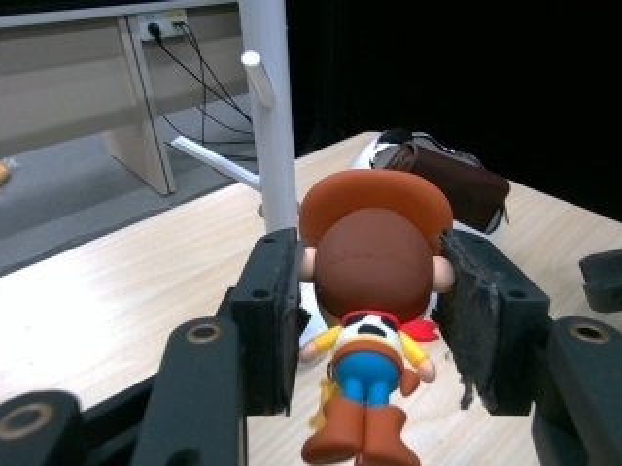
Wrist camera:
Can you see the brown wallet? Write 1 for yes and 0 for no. 1
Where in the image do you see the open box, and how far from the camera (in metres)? The camera can't see the open box from here.
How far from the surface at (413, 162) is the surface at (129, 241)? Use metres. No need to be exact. Roughly 0.29 m.
